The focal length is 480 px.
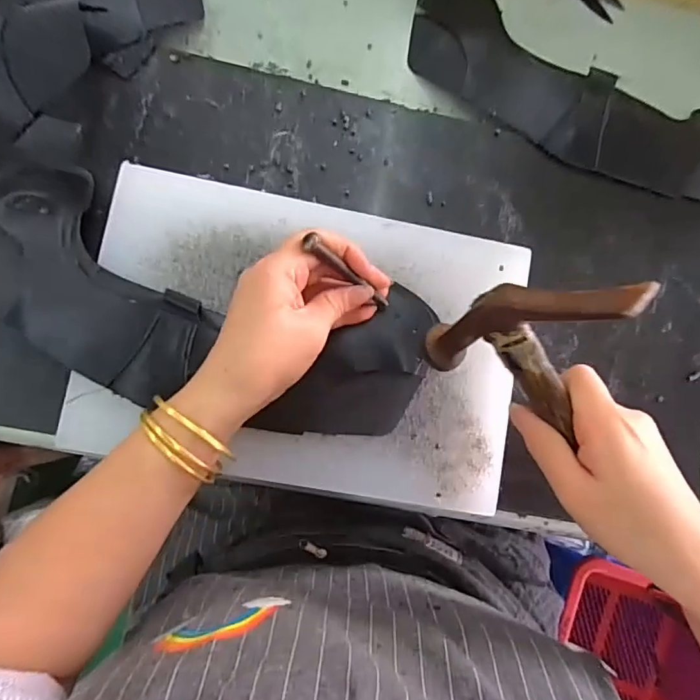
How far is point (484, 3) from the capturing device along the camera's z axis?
1.420ft

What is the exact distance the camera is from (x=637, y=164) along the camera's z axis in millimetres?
389

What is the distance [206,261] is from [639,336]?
1.097 feet

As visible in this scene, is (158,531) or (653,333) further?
(653,333)

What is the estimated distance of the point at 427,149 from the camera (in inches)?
15.23

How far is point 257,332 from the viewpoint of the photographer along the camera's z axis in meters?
0.27

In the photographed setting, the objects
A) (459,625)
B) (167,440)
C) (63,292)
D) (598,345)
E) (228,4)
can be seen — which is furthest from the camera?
(228,4)

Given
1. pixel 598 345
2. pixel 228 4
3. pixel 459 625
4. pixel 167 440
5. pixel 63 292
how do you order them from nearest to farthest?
1. pixel 459 625
2. pixel 167 440
3. pixel 63 292
4. pixel 598 345
5. pixel 228 4

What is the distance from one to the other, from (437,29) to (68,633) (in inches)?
20.29

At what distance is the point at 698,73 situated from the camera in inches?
17.36

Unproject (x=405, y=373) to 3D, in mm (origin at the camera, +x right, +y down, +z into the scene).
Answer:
(39, 17, 336)

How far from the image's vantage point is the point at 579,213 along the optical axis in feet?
1.25

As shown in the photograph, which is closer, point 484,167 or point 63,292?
point 63,292

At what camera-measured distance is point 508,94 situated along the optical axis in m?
0.40

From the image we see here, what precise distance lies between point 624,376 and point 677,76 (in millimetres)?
294

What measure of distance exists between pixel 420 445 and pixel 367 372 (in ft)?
0.21

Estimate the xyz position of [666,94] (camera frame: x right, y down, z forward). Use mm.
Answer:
(289, -233, 431)

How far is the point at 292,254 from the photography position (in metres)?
0.28

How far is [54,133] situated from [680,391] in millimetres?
514

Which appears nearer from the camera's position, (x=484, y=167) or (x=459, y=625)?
(x=459, y=625)

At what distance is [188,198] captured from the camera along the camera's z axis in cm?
34.5

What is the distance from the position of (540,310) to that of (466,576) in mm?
248

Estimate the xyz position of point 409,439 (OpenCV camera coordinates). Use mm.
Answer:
(42, 62, 331)
